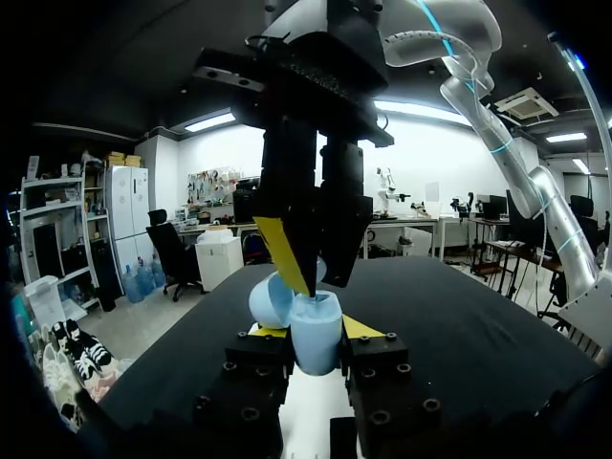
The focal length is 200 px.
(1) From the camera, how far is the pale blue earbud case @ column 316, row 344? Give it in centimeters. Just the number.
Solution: 8.7
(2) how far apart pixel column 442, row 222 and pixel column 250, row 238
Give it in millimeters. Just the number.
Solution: 2756
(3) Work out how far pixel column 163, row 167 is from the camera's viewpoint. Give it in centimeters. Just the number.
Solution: 264.0
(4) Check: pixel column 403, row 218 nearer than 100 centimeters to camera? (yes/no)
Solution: no
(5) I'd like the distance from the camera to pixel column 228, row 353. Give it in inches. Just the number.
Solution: 2.8
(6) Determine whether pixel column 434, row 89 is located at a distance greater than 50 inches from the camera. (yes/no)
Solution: yes
